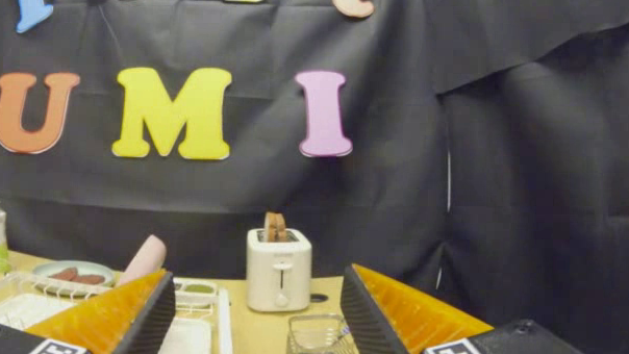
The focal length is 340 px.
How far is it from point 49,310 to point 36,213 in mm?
533

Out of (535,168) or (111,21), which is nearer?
(535,168)

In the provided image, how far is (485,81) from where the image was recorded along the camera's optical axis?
0.853m

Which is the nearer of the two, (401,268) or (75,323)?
(75,323)

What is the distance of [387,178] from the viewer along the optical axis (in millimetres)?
1051

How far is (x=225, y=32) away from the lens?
3.046 feet

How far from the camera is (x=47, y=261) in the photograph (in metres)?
0.674

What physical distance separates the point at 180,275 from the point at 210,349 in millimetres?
508

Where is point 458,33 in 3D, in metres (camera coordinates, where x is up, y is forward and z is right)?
(0.508, 0.926, 0.492)

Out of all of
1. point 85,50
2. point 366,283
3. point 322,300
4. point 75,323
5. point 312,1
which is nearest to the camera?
point 75,323

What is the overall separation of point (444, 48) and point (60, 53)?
50.41 inches

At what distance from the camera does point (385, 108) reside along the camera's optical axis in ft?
3.465

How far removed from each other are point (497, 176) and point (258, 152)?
68.9 centimetres

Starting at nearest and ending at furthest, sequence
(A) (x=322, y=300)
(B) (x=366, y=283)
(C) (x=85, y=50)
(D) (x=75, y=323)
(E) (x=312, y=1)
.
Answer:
1. (D) (x=75, y=323)
2. (B) (x=366, y=283)
3. (A) (x=322, y=300)
4. (C) (x=85, y=50)
5. (E) (x=312, y=1)

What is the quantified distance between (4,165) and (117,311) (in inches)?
41.67

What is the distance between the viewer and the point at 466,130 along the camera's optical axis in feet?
3.200

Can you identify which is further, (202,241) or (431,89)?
(431,89)

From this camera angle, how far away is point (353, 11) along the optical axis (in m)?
1.038

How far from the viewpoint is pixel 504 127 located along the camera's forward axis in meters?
0.804

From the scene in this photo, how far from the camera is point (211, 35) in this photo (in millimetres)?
916

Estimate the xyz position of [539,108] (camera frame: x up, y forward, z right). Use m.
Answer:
(0.164, 0.667, 0.564)

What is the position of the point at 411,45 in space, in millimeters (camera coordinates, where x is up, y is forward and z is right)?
(513, 1061, 359)

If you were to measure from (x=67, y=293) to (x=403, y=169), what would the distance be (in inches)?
38.76
